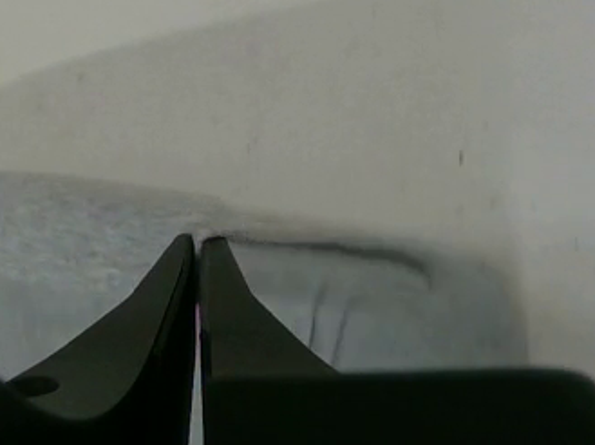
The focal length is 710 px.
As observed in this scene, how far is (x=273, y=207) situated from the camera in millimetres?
326

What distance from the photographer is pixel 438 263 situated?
281 mm

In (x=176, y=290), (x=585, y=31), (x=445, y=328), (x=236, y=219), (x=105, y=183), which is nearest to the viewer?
(x=176, y=290)

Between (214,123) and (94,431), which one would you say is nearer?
(94,431)

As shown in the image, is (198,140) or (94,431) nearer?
(94,431)

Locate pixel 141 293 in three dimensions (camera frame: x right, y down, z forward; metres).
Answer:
(-0.024, 0.011, 0.108)

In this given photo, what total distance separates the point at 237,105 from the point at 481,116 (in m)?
0.12

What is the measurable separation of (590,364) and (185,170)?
0.656 ft

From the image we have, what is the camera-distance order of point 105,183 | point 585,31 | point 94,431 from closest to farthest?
1. point 94,431
2. point 585,31
3. point 105,183

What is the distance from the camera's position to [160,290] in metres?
0.11

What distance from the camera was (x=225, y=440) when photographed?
33 mm

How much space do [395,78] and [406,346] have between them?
10.6 centimetres

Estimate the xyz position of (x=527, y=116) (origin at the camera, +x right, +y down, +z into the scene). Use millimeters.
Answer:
(81, -38, 260)

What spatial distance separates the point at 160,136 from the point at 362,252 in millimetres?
132

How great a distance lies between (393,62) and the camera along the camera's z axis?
0.947ft

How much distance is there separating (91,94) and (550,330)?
27.1cm

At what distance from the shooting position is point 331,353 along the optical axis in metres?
0.31

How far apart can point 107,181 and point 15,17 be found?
0.476 feet

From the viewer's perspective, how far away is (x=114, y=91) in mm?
386

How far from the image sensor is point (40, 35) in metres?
0.43

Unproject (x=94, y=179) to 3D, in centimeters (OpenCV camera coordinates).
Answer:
(-11.6, -2.4, 39.8)

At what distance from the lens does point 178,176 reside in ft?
1.18

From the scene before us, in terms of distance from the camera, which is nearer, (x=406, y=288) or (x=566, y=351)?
(x=566, y=351)
